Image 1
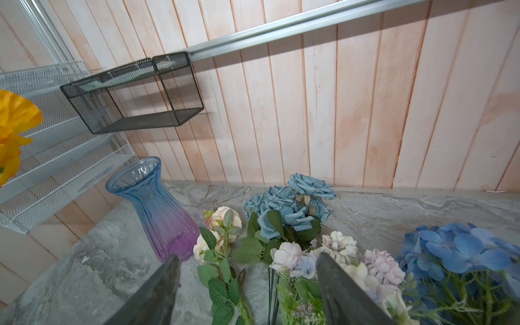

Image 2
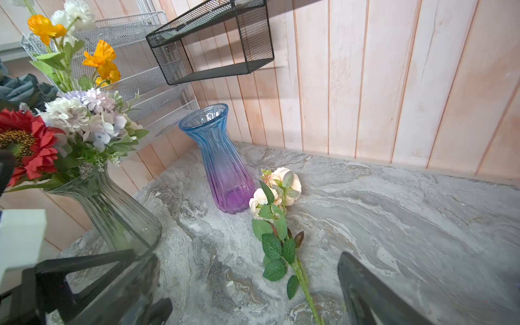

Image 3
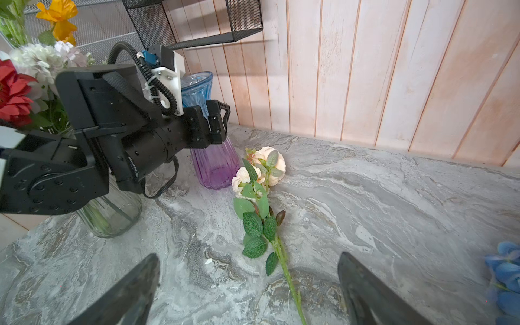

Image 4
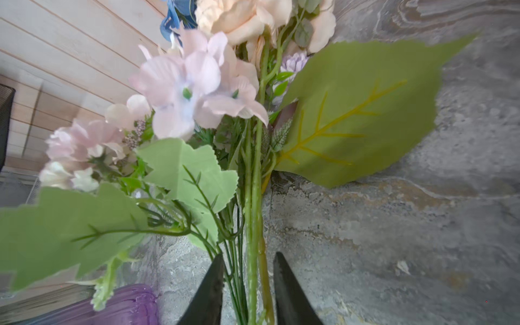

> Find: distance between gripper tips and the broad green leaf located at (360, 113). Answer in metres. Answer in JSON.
{"answer_m": 0.113}
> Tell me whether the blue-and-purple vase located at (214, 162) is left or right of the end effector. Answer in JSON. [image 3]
{"answer": "left"}
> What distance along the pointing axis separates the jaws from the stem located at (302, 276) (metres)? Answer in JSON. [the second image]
{"answer_m": 0.109}
